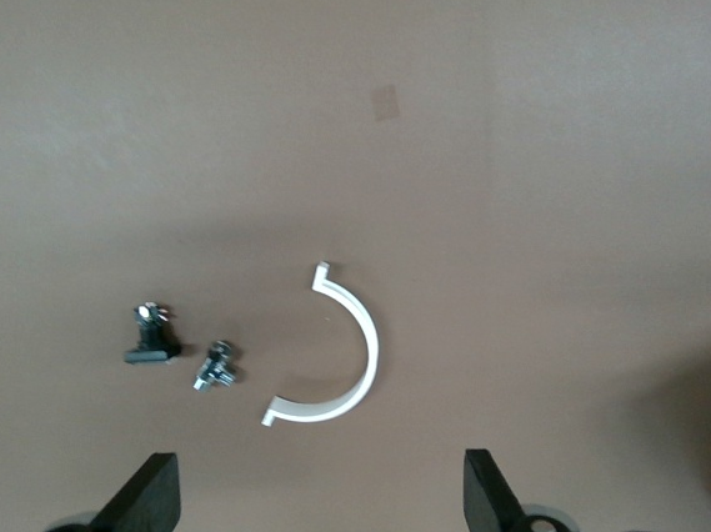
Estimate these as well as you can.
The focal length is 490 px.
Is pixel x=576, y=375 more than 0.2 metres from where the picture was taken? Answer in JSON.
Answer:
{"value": true}
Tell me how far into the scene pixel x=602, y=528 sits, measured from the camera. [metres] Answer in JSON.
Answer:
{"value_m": 0.549}
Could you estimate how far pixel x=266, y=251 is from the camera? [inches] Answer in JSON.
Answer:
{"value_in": 20.0}
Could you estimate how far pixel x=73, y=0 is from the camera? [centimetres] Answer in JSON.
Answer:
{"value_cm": 46.6}
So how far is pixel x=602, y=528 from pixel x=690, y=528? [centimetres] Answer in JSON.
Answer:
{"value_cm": 9.4}
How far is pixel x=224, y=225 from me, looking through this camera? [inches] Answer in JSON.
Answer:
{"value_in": 19.9}
